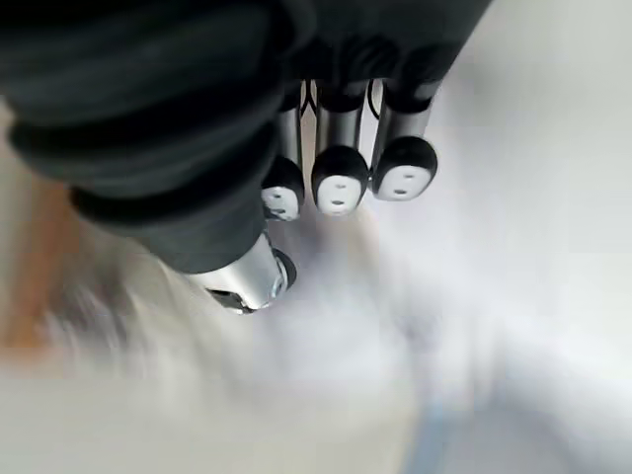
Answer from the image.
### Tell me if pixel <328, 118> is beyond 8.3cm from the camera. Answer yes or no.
Yes.

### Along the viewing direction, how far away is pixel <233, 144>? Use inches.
Approximately 2.3in.

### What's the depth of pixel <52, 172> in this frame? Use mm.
The depth is 51mm.

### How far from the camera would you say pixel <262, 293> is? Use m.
It's roughly 0.108m from the lens.

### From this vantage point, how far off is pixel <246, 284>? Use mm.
Estimated at 97mm.

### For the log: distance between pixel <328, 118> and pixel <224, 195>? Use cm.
7.7cm or so.

